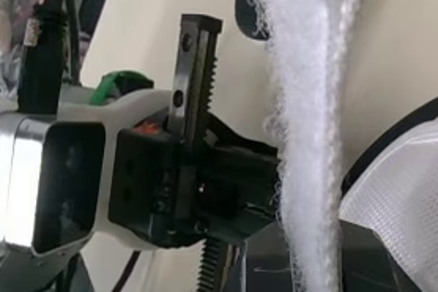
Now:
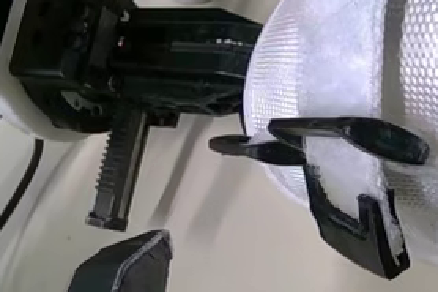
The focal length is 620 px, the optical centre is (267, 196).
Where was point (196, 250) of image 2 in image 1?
out of view
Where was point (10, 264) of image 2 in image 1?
out of view
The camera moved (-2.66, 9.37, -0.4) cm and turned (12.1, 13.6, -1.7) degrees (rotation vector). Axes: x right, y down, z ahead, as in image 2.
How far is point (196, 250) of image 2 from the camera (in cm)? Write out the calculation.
In image 1: out of view, so can't triangulate
Depth ~ 22.7 cm
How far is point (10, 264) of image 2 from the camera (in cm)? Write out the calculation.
In image 1: out of view, so can't triangulate
Depth ~ 33.4 cm
